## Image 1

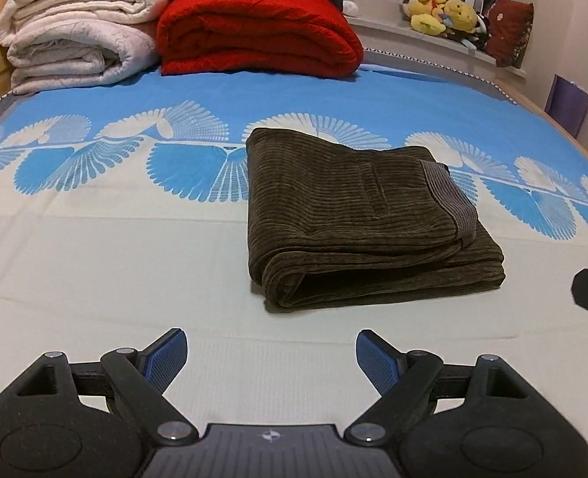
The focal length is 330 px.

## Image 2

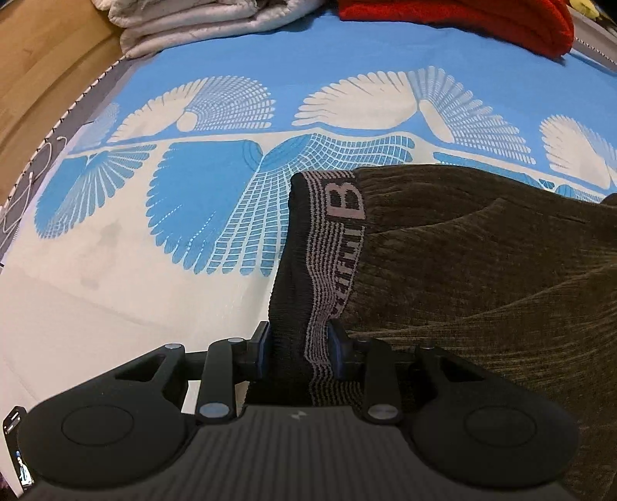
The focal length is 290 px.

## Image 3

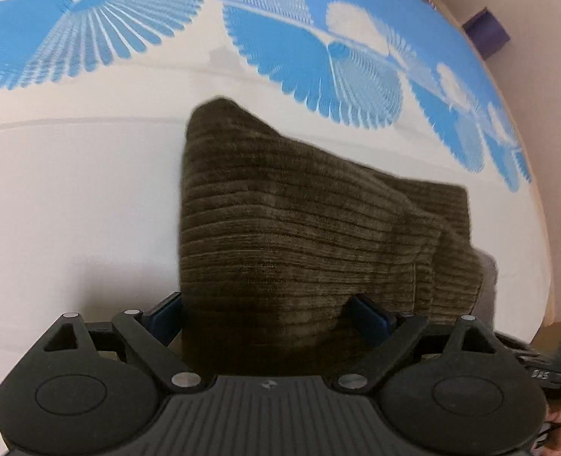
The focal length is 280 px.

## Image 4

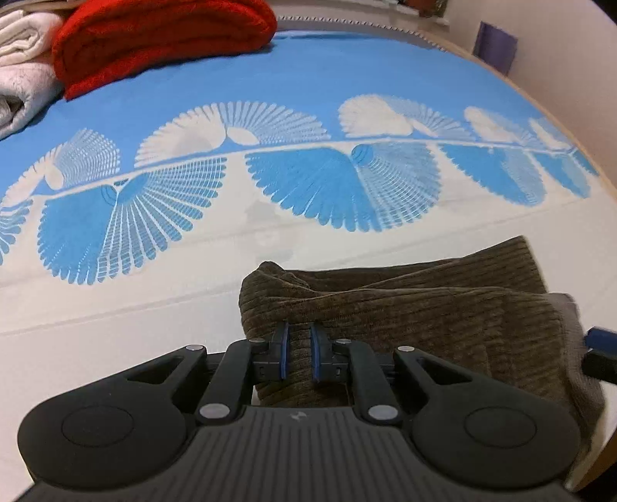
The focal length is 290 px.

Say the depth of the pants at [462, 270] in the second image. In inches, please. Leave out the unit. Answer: 6.4
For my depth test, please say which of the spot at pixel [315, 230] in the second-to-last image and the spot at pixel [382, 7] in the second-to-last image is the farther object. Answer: spot at pixel [382, 7] in the second-to-last image
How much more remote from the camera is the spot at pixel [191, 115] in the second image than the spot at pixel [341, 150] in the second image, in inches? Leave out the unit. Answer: 3.0
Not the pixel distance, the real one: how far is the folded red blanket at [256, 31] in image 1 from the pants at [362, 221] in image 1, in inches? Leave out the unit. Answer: 26.7
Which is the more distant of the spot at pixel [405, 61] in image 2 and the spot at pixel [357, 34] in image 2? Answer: spot at pixel [357, 34] in image 2
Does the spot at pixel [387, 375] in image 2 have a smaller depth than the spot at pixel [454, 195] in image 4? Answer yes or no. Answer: yes
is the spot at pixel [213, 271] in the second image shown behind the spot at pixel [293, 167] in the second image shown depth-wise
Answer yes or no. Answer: no
